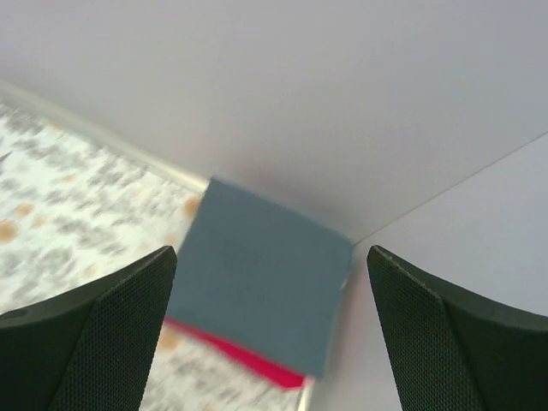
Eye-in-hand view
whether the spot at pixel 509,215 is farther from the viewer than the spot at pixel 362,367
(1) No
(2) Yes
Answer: 1
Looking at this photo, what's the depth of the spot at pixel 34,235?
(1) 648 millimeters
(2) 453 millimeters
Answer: 2
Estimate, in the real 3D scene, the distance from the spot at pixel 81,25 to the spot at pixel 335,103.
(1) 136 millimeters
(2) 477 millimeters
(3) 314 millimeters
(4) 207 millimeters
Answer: 3
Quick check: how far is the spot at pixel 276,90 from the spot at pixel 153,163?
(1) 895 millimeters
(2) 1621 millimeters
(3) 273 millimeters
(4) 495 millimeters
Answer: 3
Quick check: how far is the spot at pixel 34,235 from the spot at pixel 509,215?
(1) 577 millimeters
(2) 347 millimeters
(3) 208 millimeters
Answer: 1
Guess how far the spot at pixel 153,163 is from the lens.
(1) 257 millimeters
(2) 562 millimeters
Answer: 2
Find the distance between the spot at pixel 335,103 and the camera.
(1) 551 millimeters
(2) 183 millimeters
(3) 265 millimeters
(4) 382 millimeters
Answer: 4
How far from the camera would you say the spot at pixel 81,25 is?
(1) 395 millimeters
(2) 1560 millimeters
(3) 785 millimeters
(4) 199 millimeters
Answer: 1
